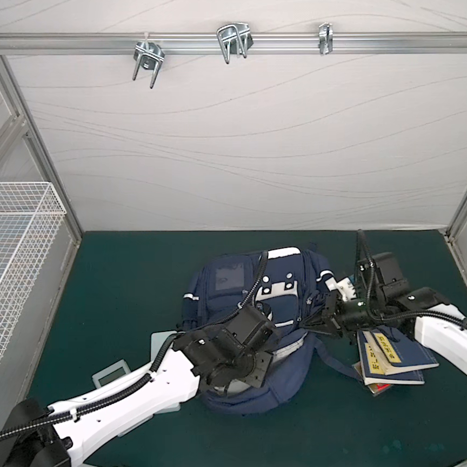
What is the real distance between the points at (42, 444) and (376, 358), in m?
0.708
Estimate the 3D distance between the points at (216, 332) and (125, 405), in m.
0.188
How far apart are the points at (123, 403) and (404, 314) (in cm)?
42.4
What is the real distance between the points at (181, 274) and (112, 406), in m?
0.664
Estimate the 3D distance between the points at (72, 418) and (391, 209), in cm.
106.2
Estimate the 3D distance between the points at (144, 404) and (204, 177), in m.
0.747
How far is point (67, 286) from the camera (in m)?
1.123
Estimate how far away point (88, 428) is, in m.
0.443
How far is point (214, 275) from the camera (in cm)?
107.4
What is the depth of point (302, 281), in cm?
96.0
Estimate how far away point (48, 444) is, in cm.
48.5
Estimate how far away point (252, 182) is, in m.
1.127
